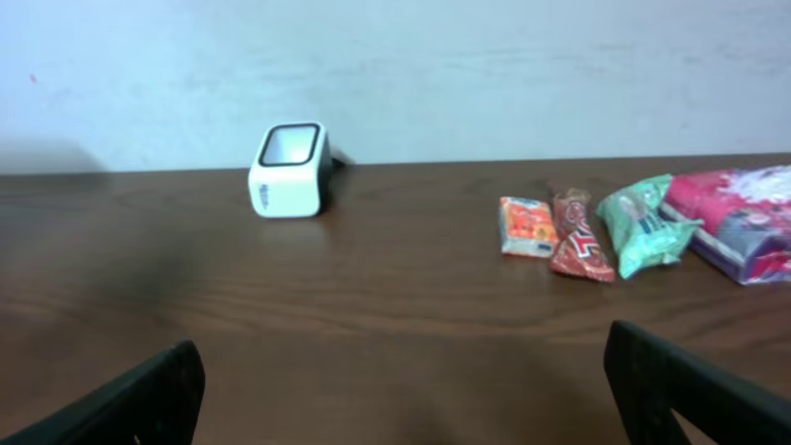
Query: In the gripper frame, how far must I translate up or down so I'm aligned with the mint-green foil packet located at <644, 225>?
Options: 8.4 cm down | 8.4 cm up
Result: 8.4 cm down
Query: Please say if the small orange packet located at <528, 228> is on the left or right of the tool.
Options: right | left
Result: right
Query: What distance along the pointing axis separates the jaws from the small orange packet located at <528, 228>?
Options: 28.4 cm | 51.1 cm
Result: 28.4 cm
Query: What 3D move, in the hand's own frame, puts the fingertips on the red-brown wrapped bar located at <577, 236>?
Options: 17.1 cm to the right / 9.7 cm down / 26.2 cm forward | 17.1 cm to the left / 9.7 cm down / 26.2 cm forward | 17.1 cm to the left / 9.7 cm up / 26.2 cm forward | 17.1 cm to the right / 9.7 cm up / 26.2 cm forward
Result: 17.1 cm to the right / 9.7 cm down / 26.2 cm forward
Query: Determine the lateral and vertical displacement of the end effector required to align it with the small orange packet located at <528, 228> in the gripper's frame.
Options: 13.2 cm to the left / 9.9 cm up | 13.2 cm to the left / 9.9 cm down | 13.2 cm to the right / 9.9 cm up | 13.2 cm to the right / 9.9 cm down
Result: 13.2 cm to the right / 9.9 cm down
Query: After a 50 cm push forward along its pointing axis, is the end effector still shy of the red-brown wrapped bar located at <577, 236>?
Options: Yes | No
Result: No
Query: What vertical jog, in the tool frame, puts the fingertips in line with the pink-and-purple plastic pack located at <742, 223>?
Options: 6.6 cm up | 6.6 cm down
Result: 6.6 cm down
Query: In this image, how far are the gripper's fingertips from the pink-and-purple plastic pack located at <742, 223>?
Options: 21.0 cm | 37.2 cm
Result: 37.2 cm
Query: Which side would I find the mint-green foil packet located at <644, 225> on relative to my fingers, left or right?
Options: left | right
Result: right
